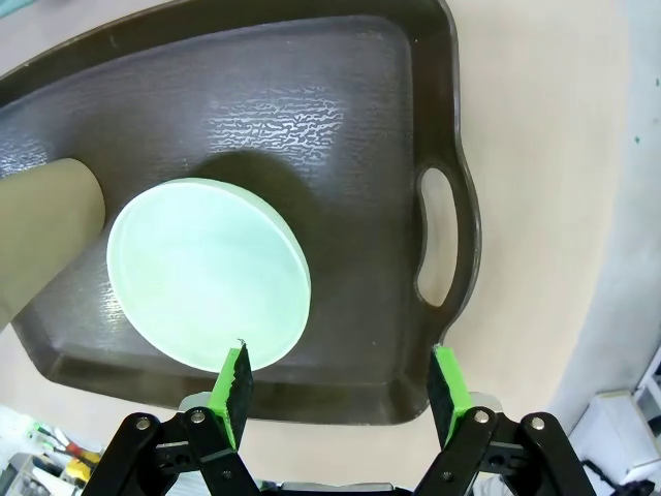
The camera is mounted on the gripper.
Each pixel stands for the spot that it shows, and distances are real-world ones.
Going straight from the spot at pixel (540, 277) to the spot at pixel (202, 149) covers 9.1 inches.
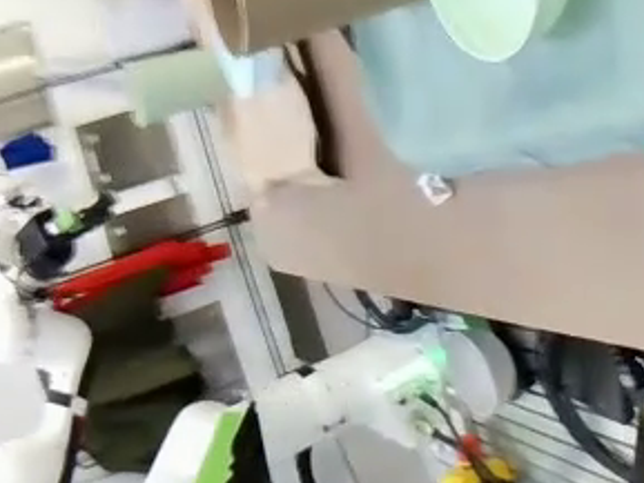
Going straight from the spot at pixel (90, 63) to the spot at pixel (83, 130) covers 14.3 inches.
